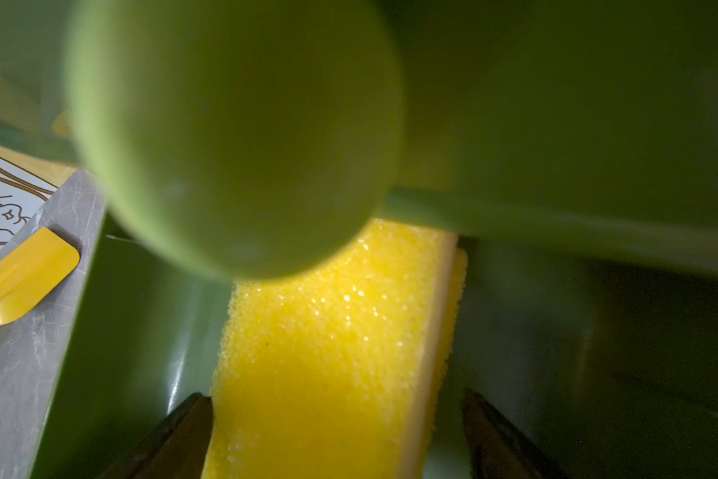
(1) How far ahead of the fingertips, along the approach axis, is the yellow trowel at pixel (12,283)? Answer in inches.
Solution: 6 inches
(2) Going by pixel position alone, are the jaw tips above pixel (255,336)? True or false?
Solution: false
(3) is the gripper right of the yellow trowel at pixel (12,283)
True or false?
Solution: true
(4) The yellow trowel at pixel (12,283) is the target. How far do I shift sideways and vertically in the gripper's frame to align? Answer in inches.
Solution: left 11 inches and down 2 inches
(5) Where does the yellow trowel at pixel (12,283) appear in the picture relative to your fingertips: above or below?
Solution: above
